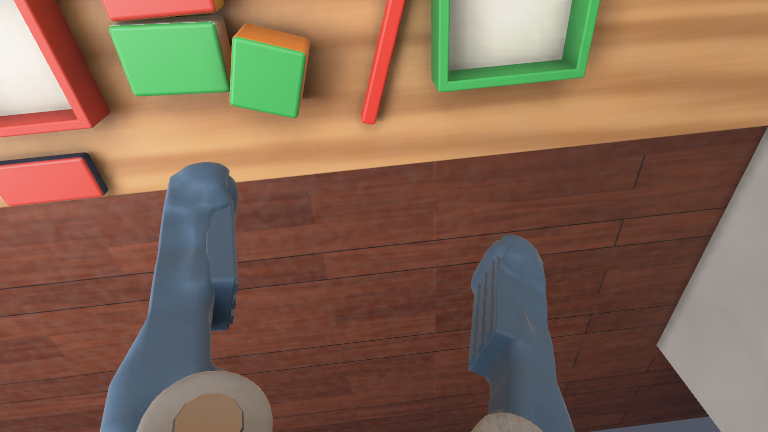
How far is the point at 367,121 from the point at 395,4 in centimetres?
10.1

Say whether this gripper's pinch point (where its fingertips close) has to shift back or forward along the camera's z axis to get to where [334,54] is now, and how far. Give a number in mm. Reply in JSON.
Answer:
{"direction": "forward", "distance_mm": 237}

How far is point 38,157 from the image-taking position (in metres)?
0.387

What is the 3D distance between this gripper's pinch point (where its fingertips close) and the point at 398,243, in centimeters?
135.2

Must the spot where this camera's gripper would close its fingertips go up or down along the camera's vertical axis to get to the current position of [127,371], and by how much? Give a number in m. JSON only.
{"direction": "down", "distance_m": 0.020}

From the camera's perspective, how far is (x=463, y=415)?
221.0 centimetres

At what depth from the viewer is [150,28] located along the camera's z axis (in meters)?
0.309

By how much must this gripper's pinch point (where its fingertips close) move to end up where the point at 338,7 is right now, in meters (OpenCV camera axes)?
(-0.032, -0.176, 0.216)

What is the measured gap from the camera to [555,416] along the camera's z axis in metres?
0.080

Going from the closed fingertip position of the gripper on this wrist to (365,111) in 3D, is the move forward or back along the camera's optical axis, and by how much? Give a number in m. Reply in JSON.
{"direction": "forward", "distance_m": 0.256}

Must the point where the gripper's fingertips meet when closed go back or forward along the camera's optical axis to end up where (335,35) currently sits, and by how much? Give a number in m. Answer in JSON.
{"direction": "forward", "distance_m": 0.228}

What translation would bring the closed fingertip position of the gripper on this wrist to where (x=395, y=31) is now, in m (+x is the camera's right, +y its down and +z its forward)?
(0.015, -0.157, 0.218)

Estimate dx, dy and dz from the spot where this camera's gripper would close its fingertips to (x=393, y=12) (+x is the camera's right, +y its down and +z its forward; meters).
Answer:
(0.013, -0.168, 0.209)

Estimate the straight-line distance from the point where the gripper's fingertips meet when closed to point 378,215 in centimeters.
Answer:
126.8

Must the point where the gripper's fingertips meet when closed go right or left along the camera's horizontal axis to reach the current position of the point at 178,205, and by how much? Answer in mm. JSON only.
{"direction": "left", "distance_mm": 41}

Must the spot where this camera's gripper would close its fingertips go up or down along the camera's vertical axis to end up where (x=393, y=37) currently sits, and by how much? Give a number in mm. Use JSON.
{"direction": "up", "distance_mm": 153}

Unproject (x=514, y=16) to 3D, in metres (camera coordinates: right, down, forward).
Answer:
(0.111, -0.169, 0.349)

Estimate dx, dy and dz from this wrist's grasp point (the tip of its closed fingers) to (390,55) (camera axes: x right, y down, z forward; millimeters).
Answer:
(11, -141, 229)
